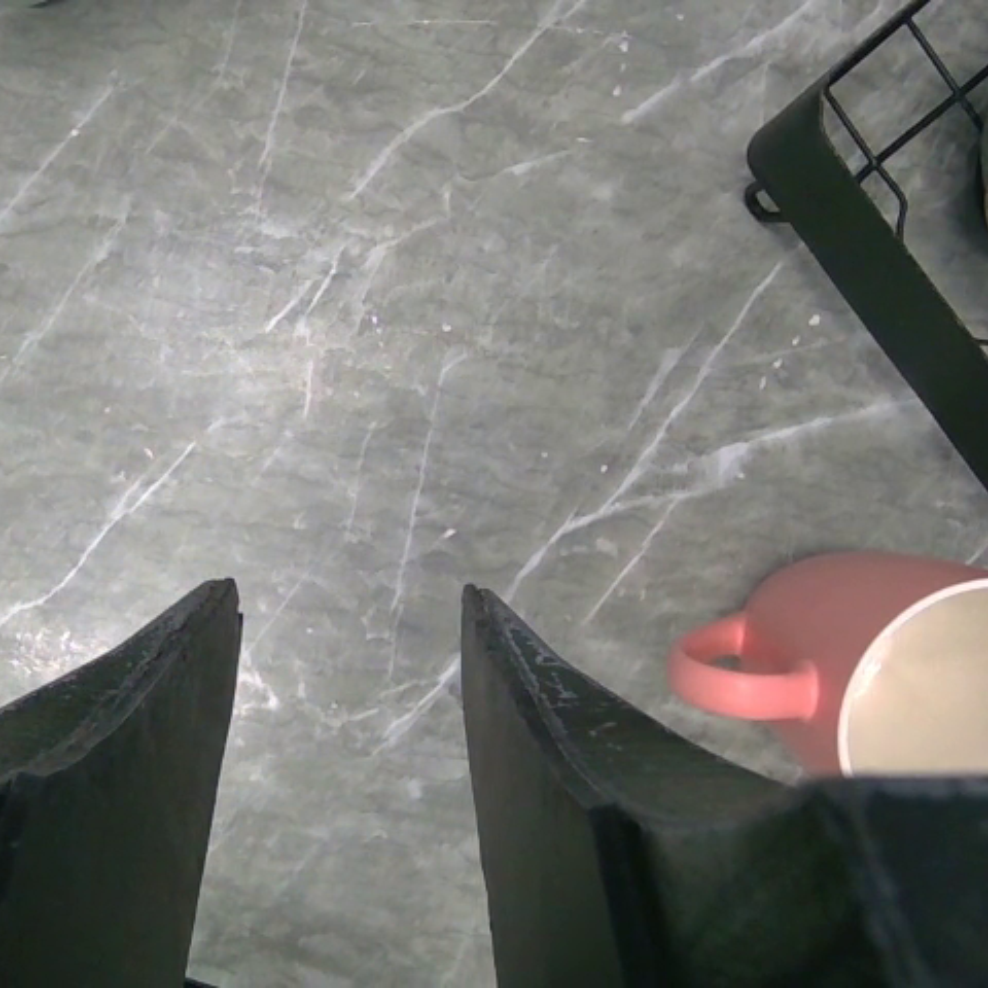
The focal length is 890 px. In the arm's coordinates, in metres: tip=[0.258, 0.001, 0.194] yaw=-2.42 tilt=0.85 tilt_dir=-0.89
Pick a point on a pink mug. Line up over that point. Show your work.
Pink mug: pixel (923, 663)
Going straight down, the gripper lands at: (348, 524)
Offset right in the image ~ 0.207 m
Offset up in the image ~ -0.048 m
Image right, in the arm's axes = (cos(yaw), sin(yaw)) = (cos(-2.42), sin(-2.42)) = (-0.751, -0.661)
Image up, in the arm's axes = (-sin(yaw), cos(yaw)) = (0.661, -0.751)
Move = offset right * image right + offset up * image up = 0.207 * (-0.751, -0.661) + (-0.048) * (0.661, -0.751) = (-0.187, -0.101) m
Goal = tip + move = (0.258, 0.001) + (-0.187, -0.101) = (0.071, -0.100) m
Length of the move = sqrt((-0.187)**2 + (-0.101)**2) = 0.213 m
Lined up before the move (within 0.02 m)? 0.213 >= 0.02, so no
